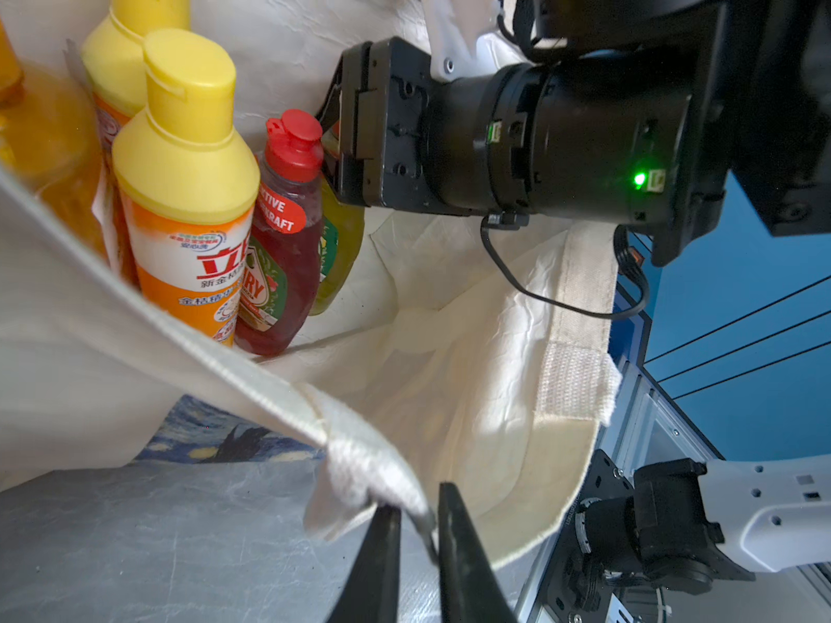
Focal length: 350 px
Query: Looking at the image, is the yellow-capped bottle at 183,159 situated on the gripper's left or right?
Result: left
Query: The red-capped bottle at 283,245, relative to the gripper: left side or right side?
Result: left
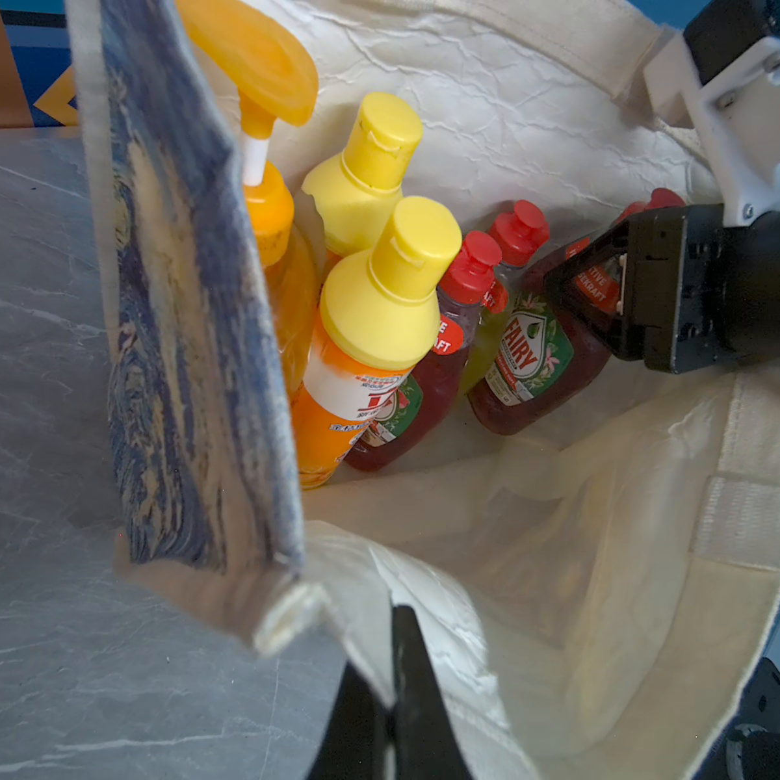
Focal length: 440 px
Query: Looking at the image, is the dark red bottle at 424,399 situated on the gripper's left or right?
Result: right
